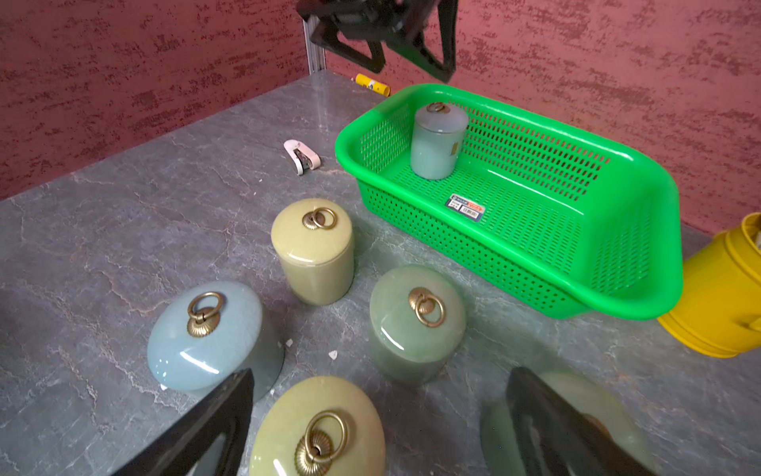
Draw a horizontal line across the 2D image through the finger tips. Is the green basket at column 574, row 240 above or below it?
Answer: Above.
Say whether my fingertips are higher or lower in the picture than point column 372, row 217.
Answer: Lower.
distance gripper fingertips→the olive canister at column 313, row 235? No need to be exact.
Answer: About 17 cm.
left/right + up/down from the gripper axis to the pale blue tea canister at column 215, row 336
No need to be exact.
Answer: 12 cm left, 6 cm down.
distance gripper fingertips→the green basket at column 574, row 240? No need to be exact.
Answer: About 40 cm.
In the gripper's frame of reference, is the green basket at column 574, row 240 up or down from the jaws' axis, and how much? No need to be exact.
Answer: 9 cm down.
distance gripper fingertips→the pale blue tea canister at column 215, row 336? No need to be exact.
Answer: About 15 cm.
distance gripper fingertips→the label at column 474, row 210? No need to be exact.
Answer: About 36 cm.
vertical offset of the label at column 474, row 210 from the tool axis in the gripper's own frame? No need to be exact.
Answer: 7 cm down.
